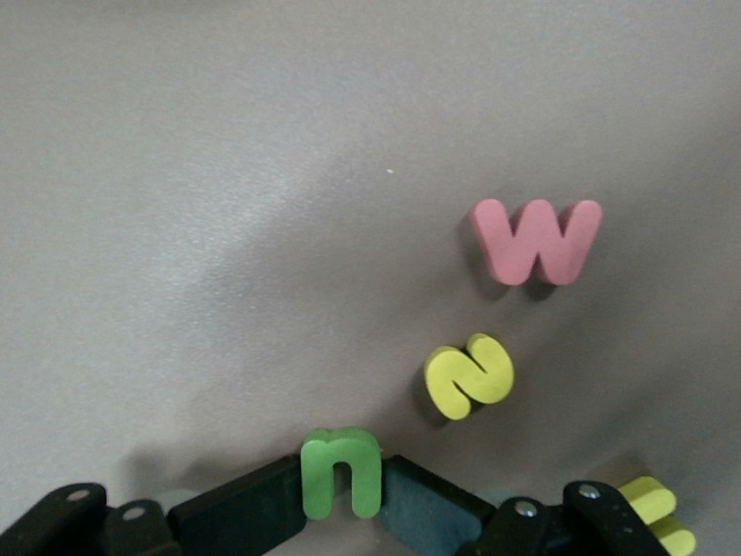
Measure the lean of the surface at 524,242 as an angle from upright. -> 89 degrees
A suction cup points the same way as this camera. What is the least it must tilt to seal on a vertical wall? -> 87 degrees
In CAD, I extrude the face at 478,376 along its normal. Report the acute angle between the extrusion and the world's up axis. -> 4 degrees
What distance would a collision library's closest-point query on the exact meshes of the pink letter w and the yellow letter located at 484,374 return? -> 1.5 centimetres
